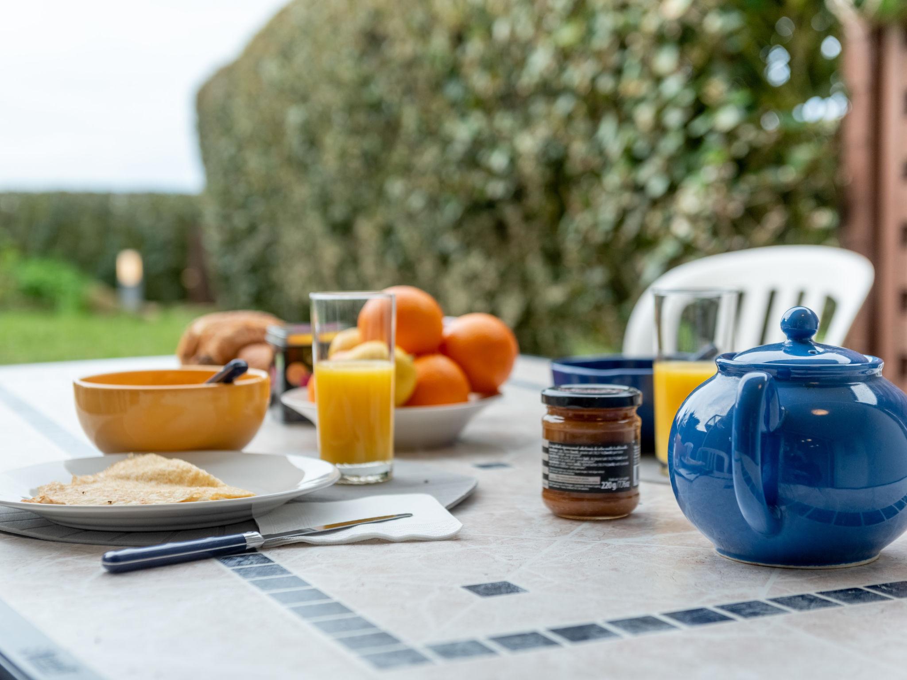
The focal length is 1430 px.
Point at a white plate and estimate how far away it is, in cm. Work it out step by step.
Pixel: (411, 420)
Edges: (280, 398), (496, 400)
Span in pixels = sqrt((496 - 280)^2 + (400 - 398)^2) = 216 px
True span ≈ 19.7 cm
Depth = focal length * true span / span in pixels = 1430 * 19.7 / 216 = 130.4 cm
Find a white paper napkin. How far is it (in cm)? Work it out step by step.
Pixel: (364, 508)
Edges: (257, 520), (456, 519)
Span in pixels = sqrt((456 - 257)^2 + (520 - 519)^2) = 199 px
True span ≈ 14.2 cm
Depth = focal length * true span / span in pixels = 1430 * 14.2 / 199 = 102.0 cm
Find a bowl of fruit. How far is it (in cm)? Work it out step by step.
Pixel: (428, 367)
Edges: (281, 396), (515, 356)
Span in pixels = sqrt((515 - 281)^2 + (396 - 356)^2) = 237 px
True span ≈ 22.1 cm
Depth = focal length * true span / span in pixels = 1430 * 22.1 / 237 = 133.3 cm
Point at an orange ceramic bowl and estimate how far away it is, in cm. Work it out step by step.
Pixel: (171, 410)
Edges: (76, 411), (267, 408)
Span in pixels = sqrt((267 - 76)^2 + (411 - 408)^2) = 191 px
True span ≈ 15.4 cm
Depth = focal length * true span / span in pixels = 1430 * 15.4 / 191 = 115.3 cm
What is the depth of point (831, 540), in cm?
90.1
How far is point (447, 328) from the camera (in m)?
1.386
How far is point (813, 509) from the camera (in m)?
0.884
